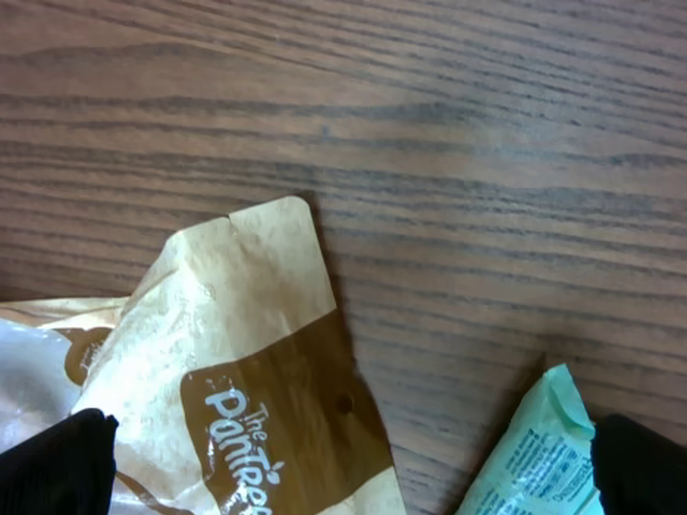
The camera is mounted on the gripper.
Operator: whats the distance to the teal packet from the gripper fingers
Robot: Approx. 3.7 inches
